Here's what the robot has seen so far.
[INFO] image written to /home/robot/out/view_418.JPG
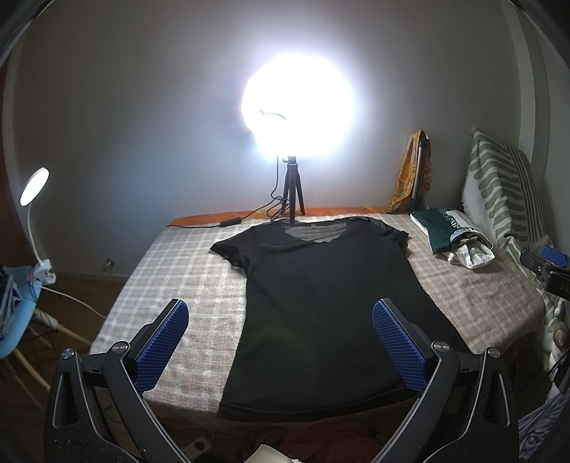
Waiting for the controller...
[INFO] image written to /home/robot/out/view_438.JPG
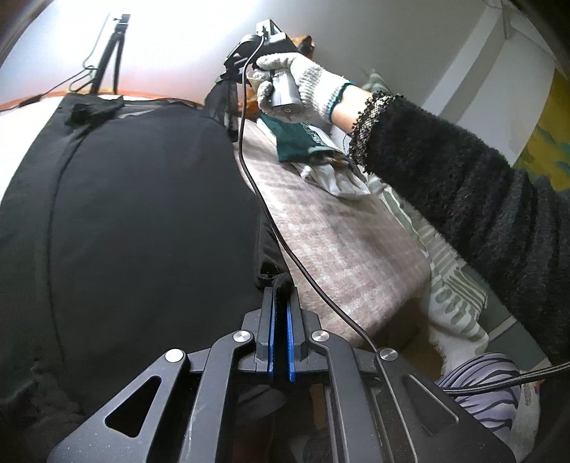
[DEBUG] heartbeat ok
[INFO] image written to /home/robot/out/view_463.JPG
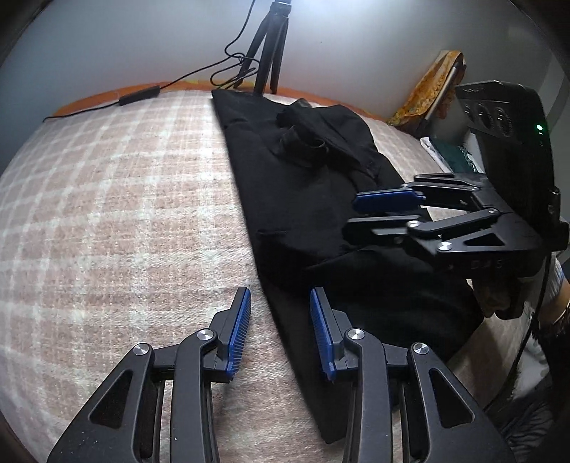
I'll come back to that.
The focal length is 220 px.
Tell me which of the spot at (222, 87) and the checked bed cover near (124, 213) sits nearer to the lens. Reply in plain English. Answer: Should be the checked bed cover near (124, 213).
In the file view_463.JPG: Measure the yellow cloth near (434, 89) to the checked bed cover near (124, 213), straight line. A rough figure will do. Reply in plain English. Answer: Approximately 69 centimeters.
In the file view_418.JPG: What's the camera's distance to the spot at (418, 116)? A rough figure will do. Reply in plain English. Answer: It's 60 centimeters away.
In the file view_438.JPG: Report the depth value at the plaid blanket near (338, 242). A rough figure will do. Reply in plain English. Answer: 31 centimeters.
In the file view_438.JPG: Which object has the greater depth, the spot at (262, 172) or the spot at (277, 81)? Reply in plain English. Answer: I think the spot at (262, 172).
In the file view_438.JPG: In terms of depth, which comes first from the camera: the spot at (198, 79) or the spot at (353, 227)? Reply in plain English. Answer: The spot at (353, 227) is nearer.
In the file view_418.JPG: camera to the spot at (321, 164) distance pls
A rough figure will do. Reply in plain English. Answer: That's 70 centimeters.
